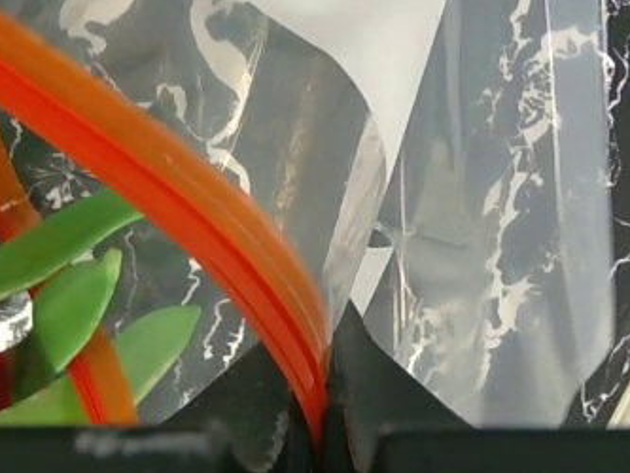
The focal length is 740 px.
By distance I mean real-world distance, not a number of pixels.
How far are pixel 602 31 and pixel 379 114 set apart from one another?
0.11m

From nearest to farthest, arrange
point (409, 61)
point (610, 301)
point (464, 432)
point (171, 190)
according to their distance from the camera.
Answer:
1. point (464, 432)
2. point (171, 190)
3. point (409, 61)
4. point (610, 301)

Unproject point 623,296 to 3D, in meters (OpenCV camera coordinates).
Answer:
(0.151, 0.029, 0.362)

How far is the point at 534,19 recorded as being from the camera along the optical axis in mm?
288

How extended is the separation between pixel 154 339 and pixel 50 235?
40 millimetres

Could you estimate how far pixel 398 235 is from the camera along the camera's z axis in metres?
0.30

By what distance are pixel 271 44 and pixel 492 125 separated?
10.3cm

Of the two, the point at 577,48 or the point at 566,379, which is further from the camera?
the point at 566,379

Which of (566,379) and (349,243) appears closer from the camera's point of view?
(349,243)

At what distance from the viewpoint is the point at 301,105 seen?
0.837ft

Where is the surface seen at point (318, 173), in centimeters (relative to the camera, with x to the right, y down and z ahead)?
(0.1, -2.3, 26.8)

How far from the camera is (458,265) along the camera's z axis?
12.42 inches

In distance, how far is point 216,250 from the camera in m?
0.10

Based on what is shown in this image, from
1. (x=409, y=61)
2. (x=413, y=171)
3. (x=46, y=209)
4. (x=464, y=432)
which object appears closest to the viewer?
(x=464, y=432)

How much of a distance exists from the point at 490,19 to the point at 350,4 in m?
0.07

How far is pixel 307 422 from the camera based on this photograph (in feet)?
0.27

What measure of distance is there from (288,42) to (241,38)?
1.6 cm

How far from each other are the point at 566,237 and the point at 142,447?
12.74 inches

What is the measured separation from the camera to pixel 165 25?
235 millimetres

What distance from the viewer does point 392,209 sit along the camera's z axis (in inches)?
11.49

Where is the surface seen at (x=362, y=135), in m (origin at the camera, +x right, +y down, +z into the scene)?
(0.017, -0.037, 0.268)

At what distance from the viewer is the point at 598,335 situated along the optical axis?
36.4 cm

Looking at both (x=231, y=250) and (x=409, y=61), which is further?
(x=409, y=61)
